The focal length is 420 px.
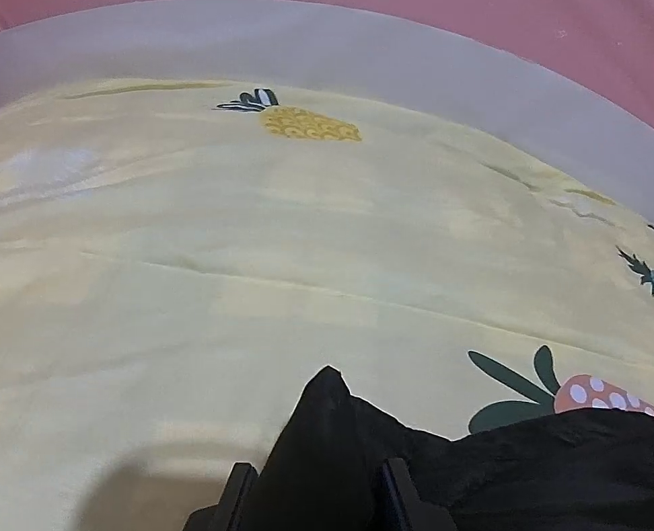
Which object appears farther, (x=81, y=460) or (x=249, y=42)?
(x=249, y=42)

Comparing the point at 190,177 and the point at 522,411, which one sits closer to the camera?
the point at 522,411

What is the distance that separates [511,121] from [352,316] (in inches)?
19.42

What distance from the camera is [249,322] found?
0.206m

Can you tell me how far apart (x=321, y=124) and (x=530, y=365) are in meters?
0.360

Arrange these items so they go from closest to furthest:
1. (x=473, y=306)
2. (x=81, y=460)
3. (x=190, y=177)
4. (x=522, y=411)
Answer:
1. (x=81, y=460)
2. (x=522, y=411)
3. (x=473, y=306)
4. (x=190, y=177)

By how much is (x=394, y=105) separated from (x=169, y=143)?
13.00 inches

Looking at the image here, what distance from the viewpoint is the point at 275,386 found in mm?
176

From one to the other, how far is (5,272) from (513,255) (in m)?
0.384

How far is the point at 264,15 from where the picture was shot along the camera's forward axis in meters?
0.497

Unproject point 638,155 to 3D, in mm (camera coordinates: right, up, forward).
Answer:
(523, 227, 549)

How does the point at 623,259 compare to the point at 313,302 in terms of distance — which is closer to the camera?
the point at 313,302

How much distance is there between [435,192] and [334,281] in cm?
20.2

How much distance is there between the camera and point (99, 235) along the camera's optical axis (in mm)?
240

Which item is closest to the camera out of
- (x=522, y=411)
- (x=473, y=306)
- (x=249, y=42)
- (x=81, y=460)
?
(x=81, y=460)

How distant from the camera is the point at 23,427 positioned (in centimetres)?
12.5

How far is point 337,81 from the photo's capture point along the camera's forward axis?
0.549m

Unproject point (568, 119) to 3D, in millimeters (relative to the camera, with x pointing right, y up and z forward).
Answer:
(367, 250, 542)

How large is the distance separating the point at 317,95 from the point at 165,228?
1.211 ft

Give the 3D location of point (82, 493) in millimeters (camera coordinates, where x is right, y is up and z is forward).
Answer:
(-89, -76, 113)

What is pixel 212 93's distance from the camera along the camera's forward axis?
1.673 ft

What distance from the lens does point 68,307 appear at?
0.607ft

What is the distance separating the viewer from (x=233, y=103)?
487 millimetres
